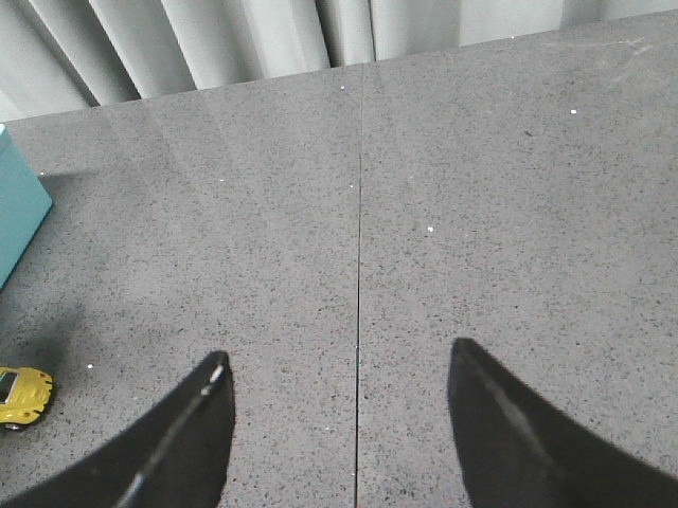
Operator: If you measured from the camera, how much farther would the spot at (552, 32) be than the spot at (241, 220), in cm?
Robot: The spot at (552, 32) sits 11.1 cm further back.
Operator: Depth of the spot at (434, 127) from the viewer, in cm?
Robot: 55.4 cm.
Operator: In this image, which is closer: the spot at (480, 384) or the spot at (438, 357)?
Robot: The spot at (480, 384) is closer to the camera.
Operator: At what distance from the camera does the spot at (467, 322) appear, in cm?
Robot: Estimated at 39.0 cm.
Operator: Could you estimate how far the spot at (142, 385) is from the camera, in cm?
Robot: The depth is 41.0 cm.
